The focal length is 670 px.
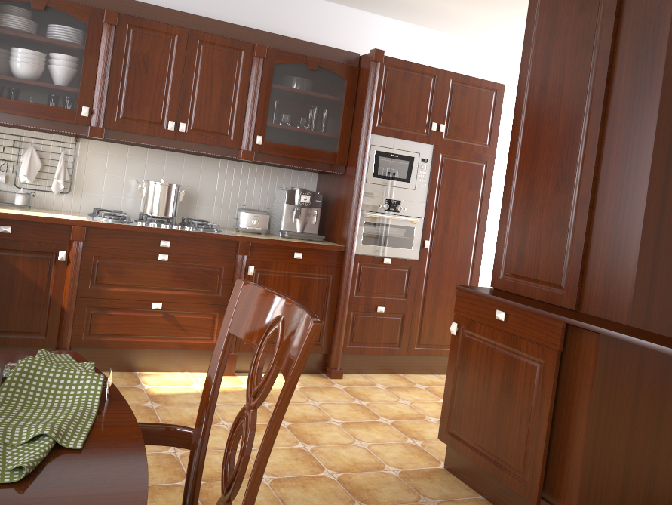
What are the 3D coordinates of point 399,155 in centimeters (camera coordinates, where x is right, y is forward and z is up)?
(41, 425, 62)

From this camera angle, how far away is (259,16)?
4323 mm

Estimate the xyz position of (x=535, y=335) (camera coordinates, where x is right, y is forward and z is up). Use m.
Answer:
(0.72, 2.44, -0.30)

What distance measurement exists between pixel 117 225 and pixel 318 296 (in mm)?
1275

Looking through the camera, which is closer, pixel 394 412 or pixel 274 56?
pixel 394 412

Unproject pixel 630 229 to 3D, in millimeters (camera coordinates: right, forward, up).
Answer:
(1022, 2309, 82)

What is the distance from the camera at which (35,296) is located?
3.45m

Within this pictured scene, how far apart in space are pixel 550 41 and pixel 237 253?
2051mm

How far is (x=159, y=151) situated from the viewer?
417cm

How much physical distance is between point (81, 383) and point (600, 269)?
1.96 metres

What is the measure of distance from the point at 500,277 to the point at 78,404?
222cm

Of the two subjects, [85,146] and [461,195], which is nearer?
[85,146]

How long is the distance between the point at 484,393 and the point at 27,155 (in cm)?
283

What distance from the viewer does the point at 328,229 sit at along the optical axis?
4407 mm

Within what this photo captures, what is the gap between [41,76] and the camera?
343cm

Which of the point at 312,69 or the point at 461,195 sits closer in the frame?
the point at 312,69

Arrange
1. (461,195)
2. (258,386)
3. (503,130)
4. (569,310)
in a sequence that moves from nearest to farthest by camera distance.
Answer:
(258,386) → (569,310) → (461,195) → (503,130)

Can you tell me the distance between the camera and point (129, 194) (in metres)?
4.13

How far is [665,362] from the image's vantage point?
7.85 feet

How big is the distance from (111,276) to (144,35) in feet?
4.36

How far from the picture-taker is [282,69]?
396cm

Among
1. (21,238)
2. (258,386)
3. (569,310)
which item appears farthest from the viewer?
(21,238)

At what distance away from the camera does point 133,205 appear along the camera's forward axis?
4.15 metres
